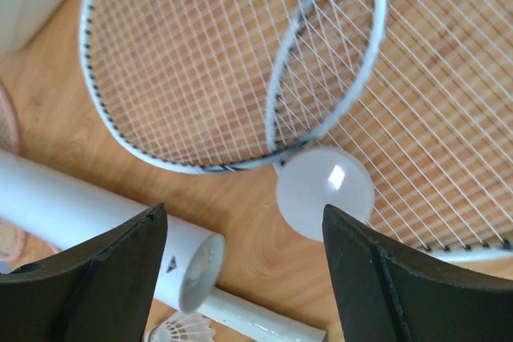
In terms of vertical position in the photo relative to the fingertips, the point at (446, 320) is further down.
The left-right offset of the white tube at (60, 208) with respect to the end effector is 16 centimeters left.
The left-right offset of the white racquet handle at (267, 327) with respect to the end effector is 2 centimeters right.
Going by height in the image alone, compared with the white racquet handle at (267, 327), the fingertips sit higher.
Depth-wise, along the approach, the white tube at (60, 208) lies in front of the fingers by 7 centimeters.
